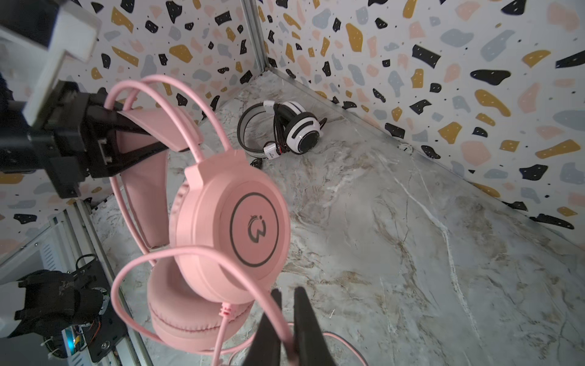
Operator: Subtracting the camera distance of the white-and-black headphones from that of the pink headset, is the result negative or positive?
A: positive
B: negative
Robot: B
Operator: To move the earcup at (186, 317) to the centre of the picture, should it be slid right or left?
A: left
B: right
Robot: B
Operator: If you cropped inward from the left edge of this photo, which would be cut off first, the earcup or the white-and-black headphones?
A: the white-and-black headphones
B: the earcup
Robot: B
